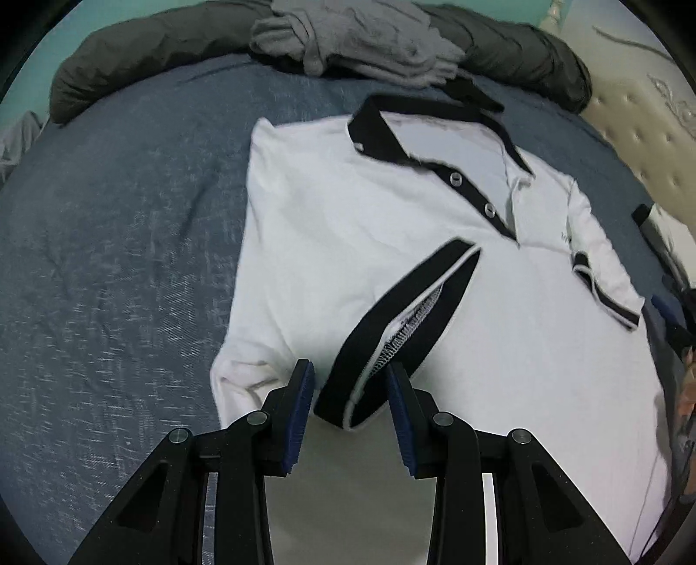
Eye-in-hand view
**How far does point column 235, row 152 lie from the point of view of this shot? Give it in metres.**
About 0.215m.

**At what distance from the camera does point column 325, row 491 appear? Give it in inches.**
About 4.3in.

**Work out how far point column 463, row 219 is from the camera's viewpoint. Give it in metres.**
About 0.199m.

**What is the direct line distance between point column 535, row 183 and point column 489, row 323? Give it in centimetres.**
About 23.4cm.

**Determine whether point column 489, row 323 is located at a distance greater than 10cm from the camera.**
Yes.

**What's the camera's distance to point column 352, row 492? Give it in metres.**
About 0.109m.

